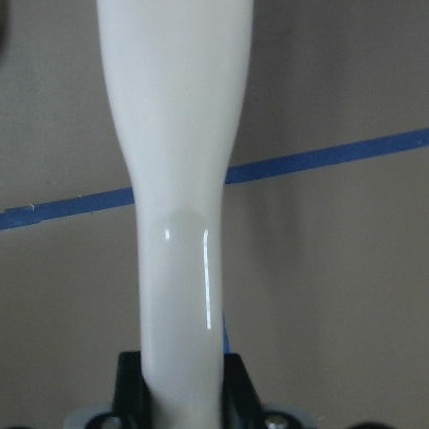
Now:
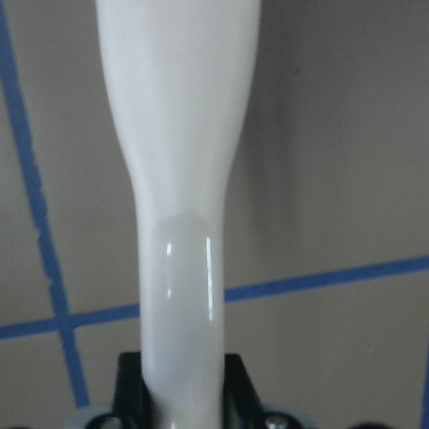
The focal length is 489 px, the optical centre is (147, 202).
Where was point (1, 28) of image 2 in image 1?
out of view
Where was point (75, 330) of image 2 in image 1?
hidden
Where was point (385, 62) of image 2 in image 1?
out of view
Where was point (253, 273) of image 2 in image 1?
[426, 112]
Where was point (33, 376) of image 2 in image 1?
hidden
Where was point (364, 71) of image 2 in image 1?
out of view
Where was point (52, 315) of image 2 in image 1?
hidden
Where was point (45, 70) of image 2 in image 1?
out of view
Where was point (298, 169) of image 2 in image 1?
out of view
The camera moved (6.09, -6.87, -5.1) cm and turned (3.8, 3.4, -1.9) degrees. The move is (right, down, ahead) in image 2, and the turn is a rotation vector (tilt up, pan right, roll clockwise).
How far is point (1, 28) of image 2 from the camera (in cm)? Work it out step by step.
Match in image 1: out of view, so can't triangulate
Depth ≈ 25.0 cm
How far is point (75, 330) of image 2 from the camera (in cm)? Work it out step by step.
Match in image 1: hidden, so can't triangulate
Depth ≈ 31.6 cm
